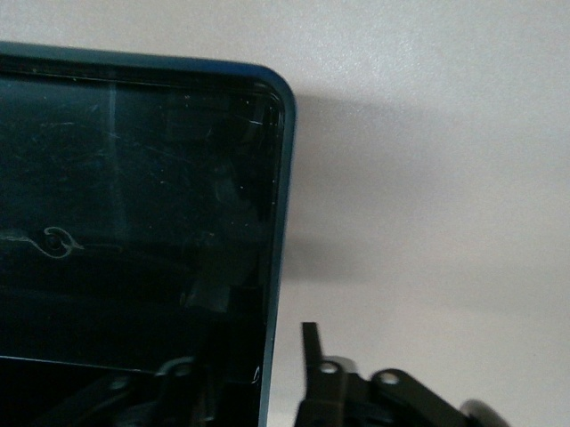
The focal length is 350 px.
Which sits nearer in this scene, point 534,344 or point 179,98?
point 179,98

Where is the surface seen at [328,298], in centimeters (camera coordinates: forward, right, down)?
(25.2, 3.0, 6.1)

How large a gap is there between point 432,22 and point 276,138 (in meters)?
0.11

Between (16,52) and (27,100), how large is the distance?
0.11 meters

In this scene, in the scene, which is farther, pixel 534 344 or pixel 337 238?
pixel 534 344

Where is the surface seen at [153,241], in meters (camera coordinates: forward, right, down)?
(0.234, -0.091, 0.018)

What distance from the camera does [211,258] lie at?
23.7 centimetres

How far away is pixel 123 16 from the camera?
0.633 ft

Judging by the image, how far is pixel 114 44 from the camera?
0.20m

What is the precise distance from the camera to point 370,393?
0.11 meters

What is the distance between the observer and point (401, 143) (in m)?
0.21

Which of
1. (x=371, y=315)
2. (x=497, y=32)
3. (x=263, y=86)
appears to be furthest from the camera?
(x=371, y=315)

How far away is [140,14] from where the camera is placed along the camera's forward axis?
19.2 centimetres

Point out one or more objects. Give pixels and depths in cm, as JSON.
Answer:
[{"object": "box wall", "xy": [275, 222], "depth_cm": 13.8}]

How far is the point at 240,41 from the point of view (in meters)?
0.20

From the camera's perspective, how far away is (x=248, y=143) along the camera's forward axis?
208mm

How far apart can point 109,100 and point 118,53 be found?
95mm

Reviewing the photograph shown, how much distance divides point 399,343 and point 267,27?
0.24 metres
